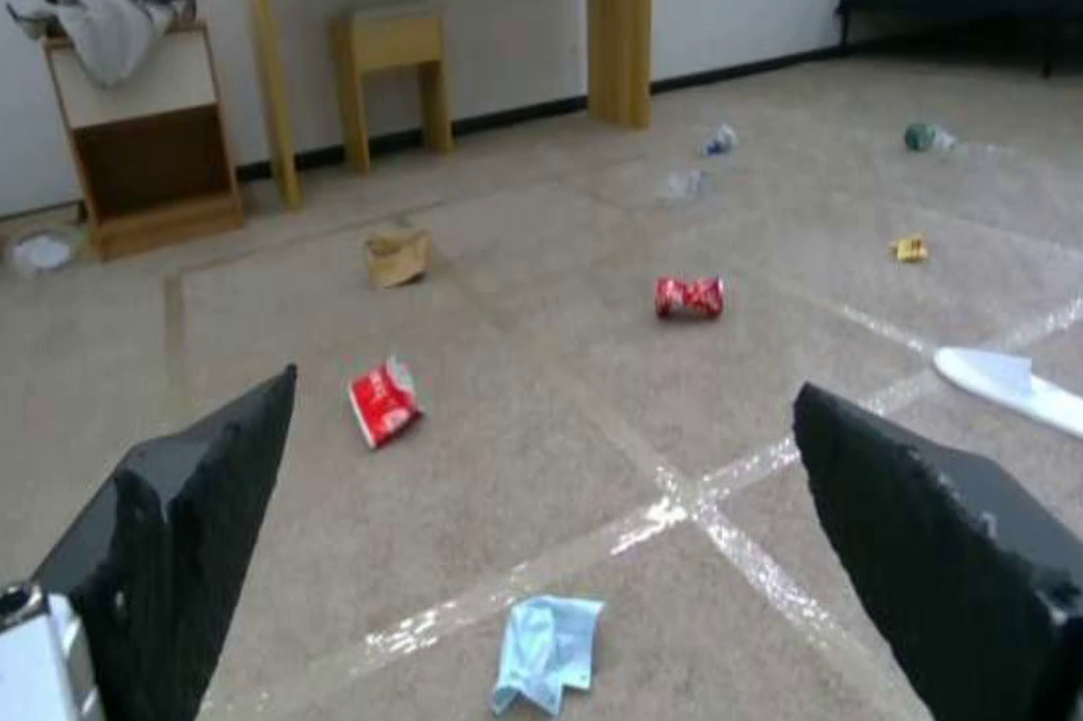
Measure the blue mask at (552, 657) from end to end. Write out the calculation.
Real size ≈ 9.6 cm
Edge pixels: (499, 650), (593, 664)
Size in the image = √((593 − 499)² + (664 − 650)²) = 95 px
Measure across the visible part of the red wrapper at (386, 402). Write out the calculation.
Real size ≈ 10.1 cm
Edge pixels: (356, 415), (415, 390)
Size in the image = √((415 − 356)² + (415 − 390)²) = 64 px
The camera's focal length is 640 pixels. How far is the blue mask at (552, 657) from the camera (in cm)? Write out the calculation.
Depth = focal length × real size / size in the image = 640 × 9.6 / 95 = 64.7 cm
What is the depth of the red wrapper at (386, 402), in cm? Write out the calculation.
Depth = focal length × real size / size in the image = 640 × 10.1 / 64 = 101.0 cm
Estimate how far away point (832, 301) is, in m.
1.242
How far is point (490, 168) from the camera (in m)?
2.204
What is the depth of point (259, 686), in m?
0.681
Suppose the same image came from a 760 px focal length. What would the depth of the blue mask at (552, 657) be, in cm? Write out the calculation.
Depth = focal length × real size / size in the image = 760 × 9.6 / 95 = 76.8 cm
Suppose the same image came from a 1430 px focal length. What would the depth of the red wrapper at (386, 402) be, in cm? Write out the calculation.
Depth = focal length × real size / size in the image = 1430 × 10.1 / 64 = 225.7 cm
